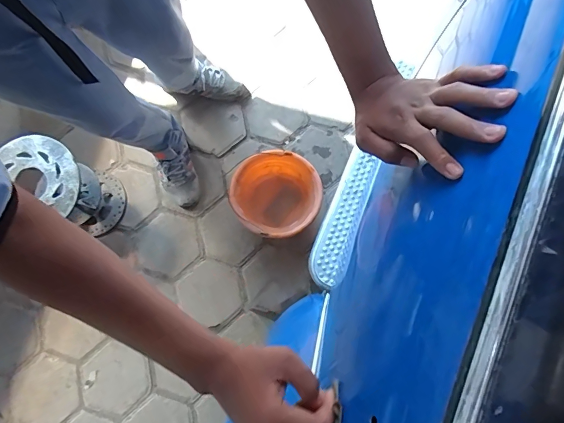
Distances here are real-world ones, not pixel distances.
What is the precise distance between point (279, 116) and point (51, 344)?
0.960 meters

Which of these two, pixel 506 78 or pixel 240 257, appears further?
pixel 240 257

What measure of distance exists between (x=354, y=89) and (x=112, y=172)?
100.9 cm

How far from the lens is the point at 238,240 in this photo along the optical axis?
3.820ft

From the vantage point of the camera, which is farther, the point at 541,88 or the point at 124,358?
the point at 124,358

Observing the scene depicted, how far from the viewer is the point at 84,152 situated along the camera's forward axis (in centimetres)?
120.5

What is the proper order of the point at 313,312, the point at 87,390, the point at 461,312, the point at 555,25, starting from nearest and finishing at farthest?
the point at 461,312 → the point at 555,25 → the point at 313,312 → the point at 87,390

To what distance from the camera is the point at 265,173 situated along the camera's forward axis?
1.129 m

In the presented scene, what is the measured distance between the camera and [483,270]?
24.8 centimetres

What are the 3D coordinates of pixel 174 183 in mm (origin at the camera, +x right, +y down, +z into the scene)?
(-323, -85, 1152)

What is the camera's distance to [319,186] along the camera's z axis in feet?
3.455

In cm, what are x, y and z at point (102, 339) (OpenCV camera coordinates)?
(-51.7, 36.9, 110.3)

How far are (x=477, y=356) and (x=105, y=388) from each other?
1127 millimetres

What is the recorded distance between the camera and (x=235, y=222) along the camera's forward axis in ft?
3.844

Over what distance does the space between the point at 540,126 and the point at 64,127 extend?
130.5 cm

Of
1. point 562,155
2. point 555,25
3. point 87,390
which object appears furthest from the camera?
point 87,390

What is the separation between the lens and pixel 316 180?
1046mm

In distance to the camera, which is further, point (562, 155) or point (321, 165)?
point (321, 165)

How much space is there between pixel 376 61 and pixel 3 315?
1244 mm

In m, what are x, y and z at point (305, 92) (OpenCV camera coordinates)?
(0.084, -0.429, 1.377)

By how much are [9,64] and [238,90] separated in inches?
28.65

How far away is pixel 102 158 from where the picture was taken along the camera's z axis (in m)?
1.214

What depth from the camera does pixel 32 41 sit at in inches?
21.57
